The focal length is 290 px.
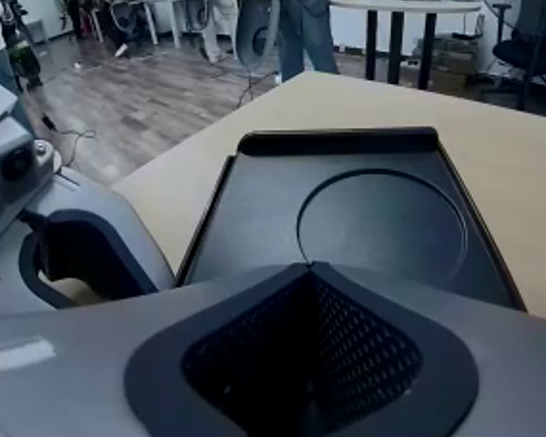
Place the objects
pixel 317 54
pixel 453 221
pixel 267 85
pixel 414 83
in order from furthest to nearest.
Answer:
pixel 267 85 → pixel 414 83 → pixel 317 54 → pixel 453 221

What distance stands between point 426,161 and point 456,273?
0.251 feet

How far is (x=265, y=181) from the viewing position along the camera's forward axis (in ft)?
0.564

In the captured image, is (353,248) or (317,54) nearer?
(353,248)

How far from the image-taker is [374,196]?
0.151 metres

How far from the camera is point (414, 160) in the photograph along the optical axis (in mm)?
162

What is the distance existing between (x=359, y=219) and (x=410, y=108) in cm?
27.6

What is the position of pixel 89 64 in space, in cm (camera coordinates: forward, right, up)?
(352.9, -278.9, 203.2)

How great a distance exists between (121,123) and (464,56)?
275.2 centimetres

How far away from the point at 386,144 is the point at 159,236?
19.7cm

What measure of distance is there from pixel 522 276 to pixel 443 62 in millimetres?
2322

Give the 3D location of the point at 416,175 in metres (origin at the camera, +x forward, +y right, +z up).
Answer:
(0.153, 0.082, 0.022)

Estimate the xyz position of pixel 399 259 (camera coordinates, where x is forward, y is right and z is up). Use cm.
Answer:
(12.4, 5.5, -2.0)

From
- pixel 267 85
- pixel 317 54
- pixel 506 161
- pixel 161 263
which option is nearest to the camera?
pixel 161 263

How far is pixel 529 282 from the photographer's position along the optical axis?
0.536ft

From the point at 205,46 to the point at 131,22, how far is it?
65.18 inches

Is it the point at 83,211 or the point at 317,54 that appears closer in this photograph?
the point at 83,211

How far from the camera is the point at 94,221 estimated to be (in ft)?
0.500

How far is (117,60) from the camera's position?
3.437m

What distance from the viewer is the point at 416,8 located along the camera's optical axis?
38.67 inches

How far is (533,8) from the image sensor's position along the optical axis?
87.6cm

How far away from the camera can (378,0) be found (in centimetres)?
113.2
